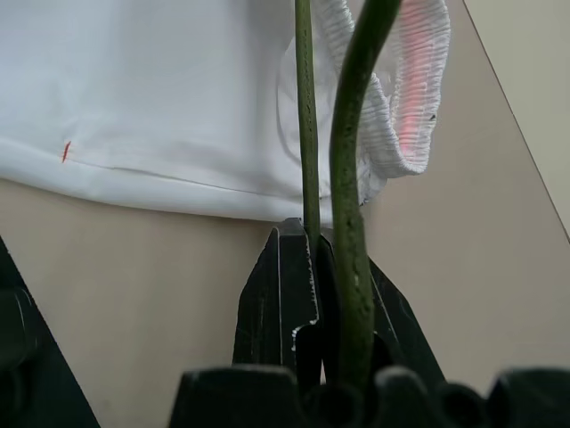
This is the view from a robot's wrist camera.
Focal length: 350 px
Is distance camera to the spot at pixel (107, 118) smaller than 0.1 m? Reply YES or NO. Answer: NO
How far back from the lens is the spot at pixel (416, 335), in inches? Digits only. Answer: 2.4
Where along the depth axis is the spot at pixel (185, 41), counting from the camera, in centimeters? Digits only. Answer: 21.5
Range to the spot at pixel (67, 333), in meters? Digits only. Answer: 0.167
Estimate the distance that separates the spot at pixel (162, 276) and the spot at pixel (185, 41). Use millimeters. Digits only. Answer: 141
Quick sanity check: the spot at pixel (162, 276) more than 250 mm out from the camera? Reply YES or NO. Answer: NO
